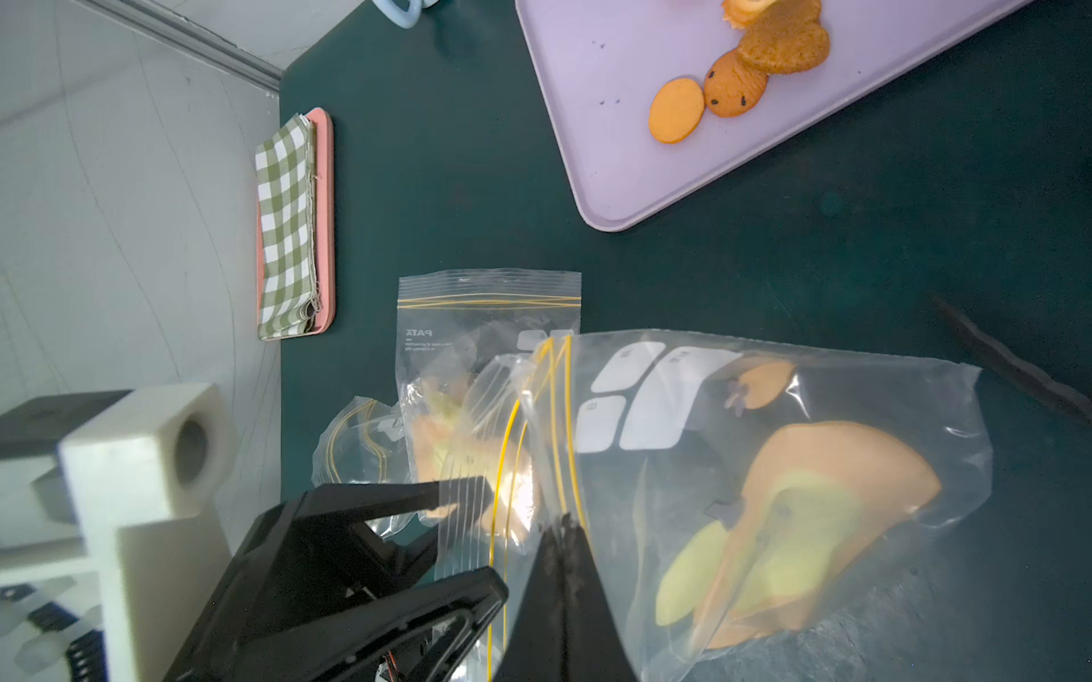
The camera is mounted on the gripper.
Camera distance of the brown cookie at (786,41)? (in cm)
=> 24.8
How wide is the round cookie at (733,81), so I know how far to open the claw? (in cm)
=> 4.2
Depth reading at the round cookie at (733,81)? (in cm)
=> 26.9
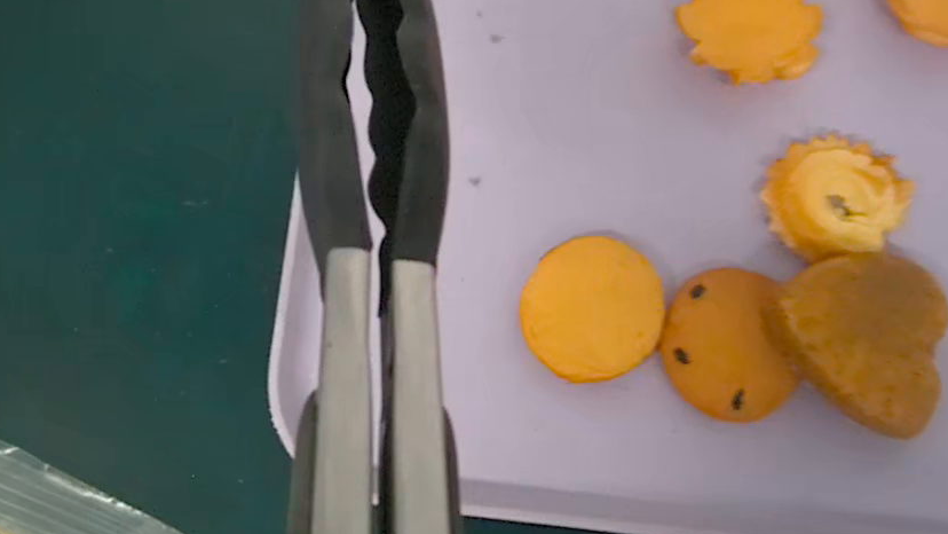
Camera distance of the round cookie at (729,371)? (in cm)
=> 23.1
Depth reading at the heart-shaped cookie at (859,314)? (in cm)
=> 22.5
